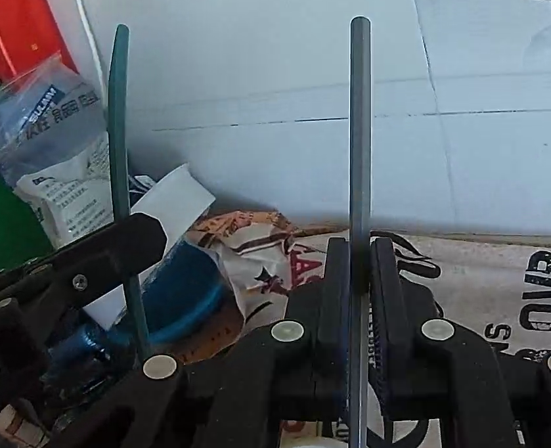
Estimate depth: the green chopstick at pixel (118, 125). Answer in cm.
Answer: 13.8 centimetres
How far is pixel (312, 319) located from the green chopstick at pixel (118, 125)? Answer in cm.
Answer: 9.9 centimetres
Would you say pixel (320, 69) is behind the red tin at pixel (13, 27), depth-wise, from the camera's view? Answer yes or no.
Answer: no
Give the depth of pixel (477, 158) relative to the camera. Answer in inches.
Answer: 10.8 inches
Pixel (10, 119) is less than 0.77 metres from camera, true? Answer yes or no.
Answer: yes
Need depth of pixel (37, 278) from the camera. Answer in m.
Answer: 0.100 metres
